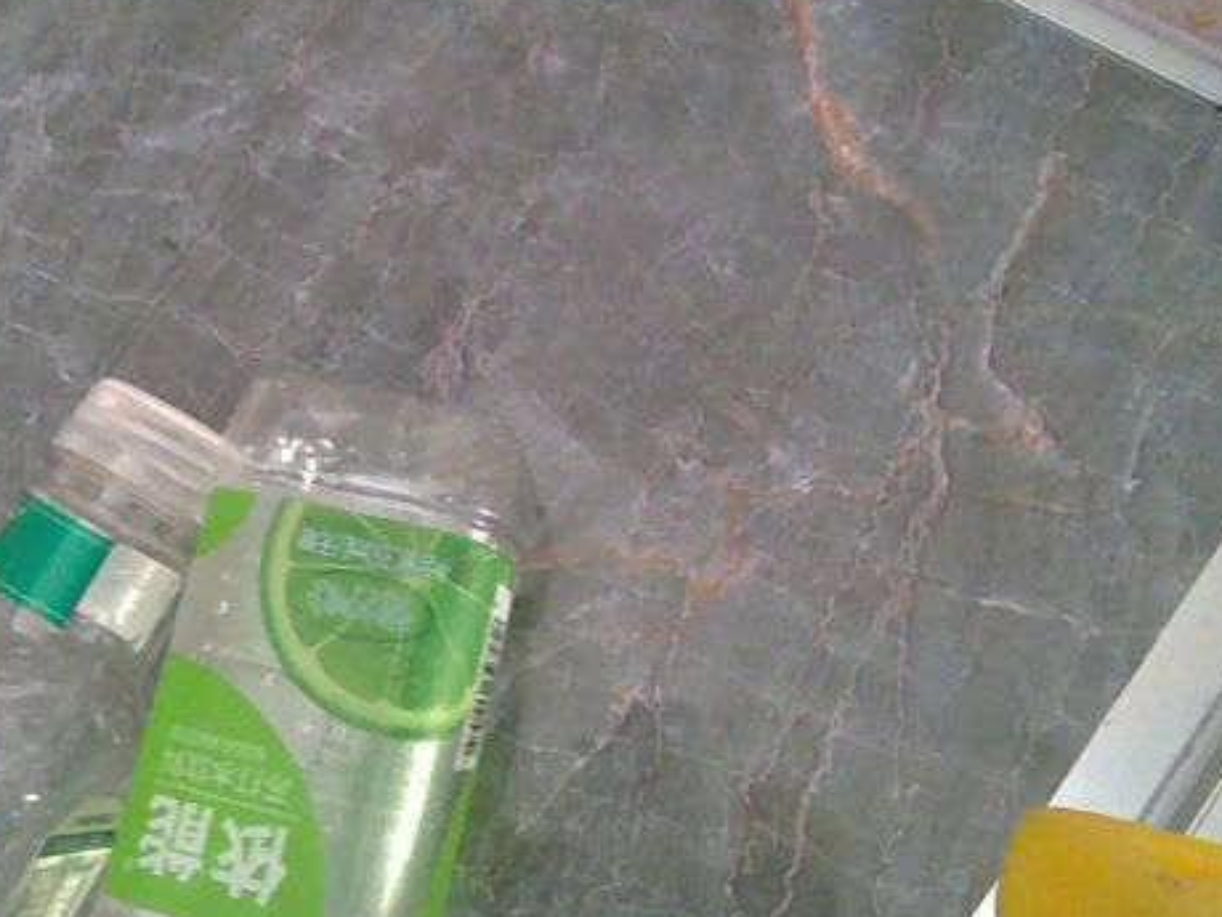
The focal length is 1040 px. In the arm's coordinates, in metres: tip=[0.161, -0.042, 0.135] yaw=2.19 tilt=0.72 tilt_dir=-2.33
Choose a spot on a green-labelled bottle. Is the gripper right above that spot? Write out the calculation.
Green-labelled bottle: pixel (328, 740)
Going straight down, the gripper lands at: (586, 786)
Offset right in the image ≈ -0.038 m
Offset up in the image ≈ 0.010 m
Image right, in the arm's axes = (cos(yaw), sin(yaw)) = (cos(2.19), sin(2.19)) = (-0.580, 0.814)
Image up, in the arm's axes = (-sin(yaw), cos(yaw)) = (-0.814, -0.580)
Move = offset right * image right + offset up * image up = -0.038 * (-0.580, 0.814) + 0.010 * (-0.814, -0.580) = (0.014, -0.037) m
Goal = tip + move = (0.161, -0.042) + (0.014, -0.037) = (0.175, -0.079) m
Distance to move = sqrt(0.014^2 + (-0.037)^2) = 0.040 m
Lined up (within 0.02 m)? 0.040 >= 0.02, so no
